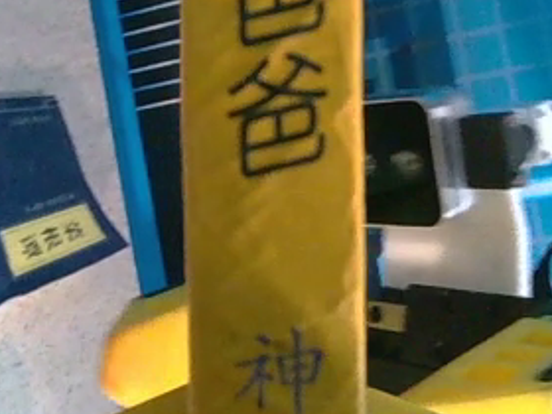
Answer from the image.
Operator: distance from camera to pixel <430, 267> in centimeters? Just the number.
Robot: 25.1
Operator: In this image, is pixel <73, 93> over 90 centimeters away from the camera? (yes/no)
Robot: no
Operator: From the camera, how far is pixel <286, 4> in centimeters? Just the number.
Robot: 4.3
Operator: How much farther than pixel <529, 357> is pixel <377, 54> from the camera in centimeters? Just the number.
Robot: 50.5
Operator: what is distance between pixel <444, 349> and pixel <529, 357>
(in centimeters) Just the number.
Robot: 6.1
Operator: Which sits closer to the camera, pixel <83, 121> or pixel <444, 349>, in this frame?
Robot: pixel <444, 349>
